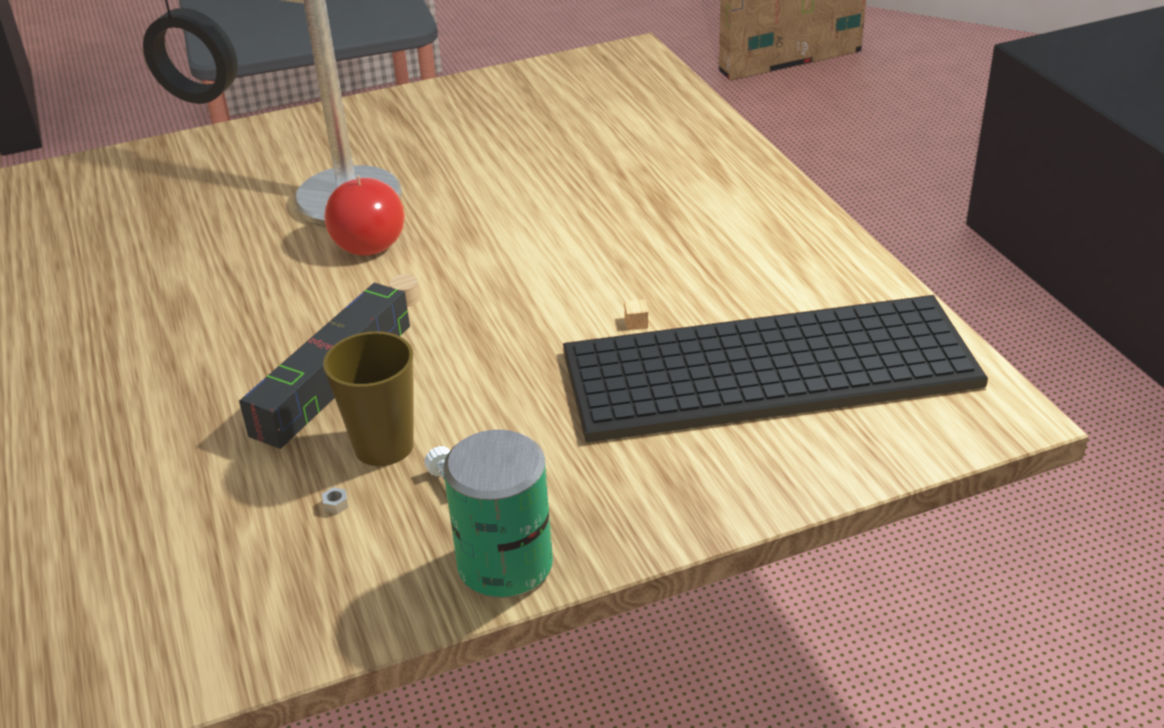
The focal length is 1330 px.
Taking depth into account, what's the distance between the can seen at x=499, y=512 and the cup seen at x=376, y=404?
about 0.18 metres

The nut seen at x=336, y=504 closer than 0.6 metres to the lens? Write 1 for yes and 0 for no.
0

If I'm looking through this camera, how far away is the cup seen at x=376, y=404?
about 1.07 metres

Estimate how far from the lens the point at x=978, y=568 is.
about 1.91 metres

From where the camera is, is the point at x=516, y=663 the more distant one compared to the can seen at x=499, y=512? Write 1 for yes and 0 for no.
1

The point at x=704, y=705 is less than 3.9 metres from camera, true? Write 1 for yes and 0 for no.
1

